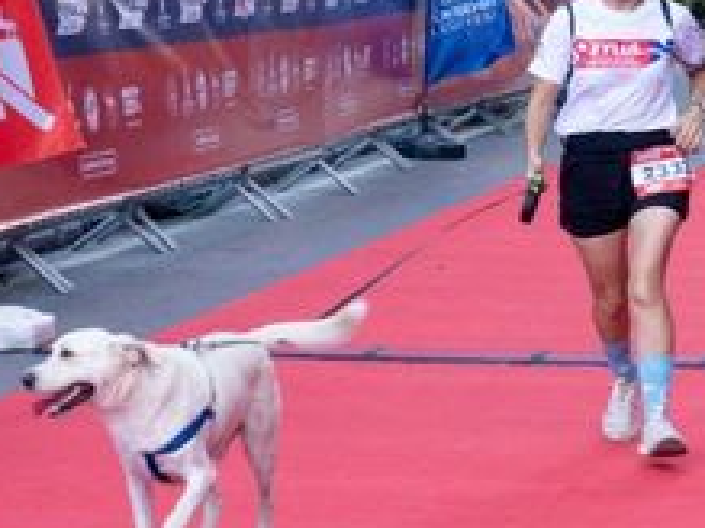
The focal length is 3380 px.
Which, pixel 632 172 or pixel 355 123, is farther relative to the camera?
pixel 355 123

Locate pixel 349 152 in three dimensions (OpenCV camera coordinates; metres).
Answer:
(-0.02, -0.72, 21.87)

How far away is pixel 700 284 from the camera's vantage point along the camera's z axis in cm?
1577

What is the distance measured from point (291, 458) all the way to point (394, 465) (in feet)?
1.12

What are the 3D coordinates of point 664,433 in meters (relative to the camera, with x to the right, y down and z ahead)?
(0.97, 0.52, 10.51)

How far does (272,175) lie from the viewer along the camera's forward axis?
66.7 feet

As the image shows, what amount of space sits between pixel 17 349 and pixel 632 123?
11.9 ft

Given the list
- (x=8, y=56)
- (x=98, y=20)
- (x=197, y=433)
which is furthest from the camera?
(x=98, y=20)

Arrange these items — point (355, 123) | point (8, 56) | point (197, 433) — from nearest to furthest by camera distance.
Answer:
point (197, 433) < point (8, 56) < point (355, 123)

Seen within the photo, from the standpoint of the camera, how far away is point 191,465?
820 cm

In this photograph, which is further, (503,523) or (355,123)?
(355,123)

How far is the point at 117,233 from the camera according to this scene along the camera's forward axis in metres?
17.8

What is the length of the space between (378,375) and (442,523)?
10.5 ft

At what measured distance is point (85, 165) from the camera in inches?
650

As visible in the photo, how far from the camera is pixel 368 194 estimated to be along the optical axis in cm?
2087

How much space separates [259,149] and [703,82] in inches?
347

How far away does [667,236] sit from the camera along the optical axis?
1060 cm

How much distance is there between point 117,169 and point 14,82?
2.81 m

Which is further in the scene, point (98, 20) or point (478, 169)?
point (478, 169)

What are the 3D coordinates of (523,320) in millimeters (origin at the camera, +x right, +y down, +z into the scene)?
(726, 240, 14404)

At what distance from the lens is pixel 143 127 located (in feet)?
56.9

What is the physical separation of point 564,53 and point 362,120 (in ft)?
37.1

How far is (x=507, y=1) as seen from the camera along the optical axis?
1008 inches
